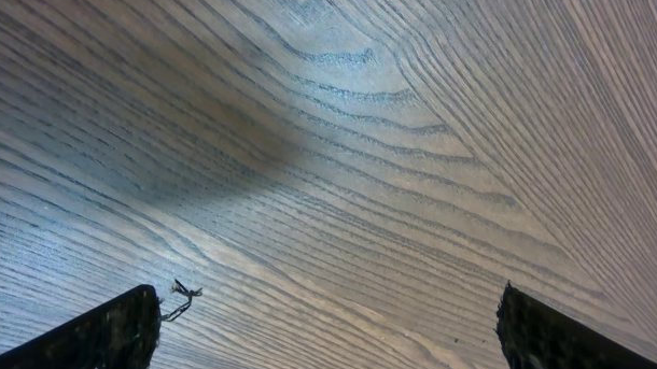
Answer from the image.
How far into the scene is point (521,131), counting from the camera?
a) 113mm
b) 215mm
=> b) 215mm
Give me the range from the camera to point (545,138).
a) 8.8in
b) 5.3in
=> a) 8.8in
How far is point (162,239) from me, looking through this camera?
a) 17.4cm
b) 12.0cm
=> a) 17.4cm
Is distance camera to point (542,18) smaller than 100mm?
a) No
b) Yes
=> a) No
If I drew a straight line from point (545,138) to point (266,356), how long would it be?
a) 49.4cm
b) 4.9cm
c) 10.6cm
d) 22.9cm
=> d) 22.9cm
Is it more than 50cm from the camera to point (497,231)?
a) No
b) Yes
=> a) No
